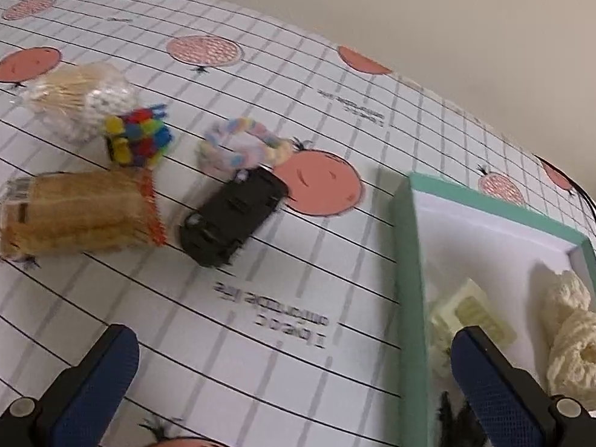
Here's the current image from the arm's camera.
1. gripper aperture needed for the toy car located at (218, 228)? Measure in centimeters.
3.2 centimeters
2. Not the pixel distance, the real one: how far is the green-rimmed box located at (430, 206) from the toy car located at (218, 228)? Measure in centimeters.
16.8 centimeters
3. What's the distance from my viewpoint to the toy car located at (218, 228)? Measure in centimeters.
19.6 centimeters
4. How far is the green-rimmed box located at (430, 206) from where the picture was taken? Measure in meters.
0.277 meters
